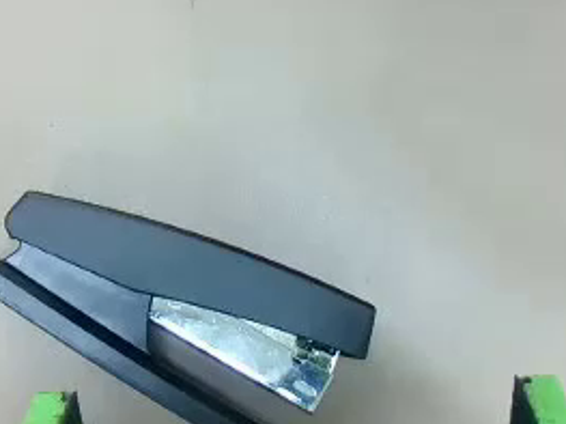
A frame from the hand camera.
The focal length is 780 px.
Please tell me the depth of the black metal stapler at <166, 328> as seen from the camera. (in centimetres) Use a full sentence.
The black metal stapler at <166, 328> is at a depth of 22.4 cm.
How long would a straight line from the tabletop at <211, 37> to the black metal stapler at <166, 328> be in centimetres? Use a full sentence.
distance from the tabletop at <211, 37> to the black metal stapler at <166, 328> is roughly 9.8 cm
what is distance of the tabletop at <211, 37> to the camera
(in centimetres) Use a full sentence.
From the viewpoint of this photo, the tabletop at <211, 37> is 25.5 cm away.
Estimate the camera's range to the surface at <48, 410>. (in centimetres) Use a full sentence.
The depth at the surface at <48, 410> is 13.7 cm.
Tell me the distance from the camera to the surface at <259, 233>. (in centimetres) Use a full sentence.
From the lens, the surface at <259, 233> is about 25.0 cm away.
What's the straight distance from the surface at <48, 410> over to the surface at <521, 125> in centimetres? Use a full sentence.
The distance of the surface at <48, 410> from the surface at <521, 125> is about 19.7 cm.
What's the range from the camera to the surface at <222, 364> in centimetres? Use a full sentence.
Relative to the camera, the surface at <222, 364> sits at a depth of 22.7 cm.
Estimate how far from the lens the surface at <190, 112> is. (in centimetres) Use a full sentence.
The depth at the surface at <190, 112> is 25.1 cm.
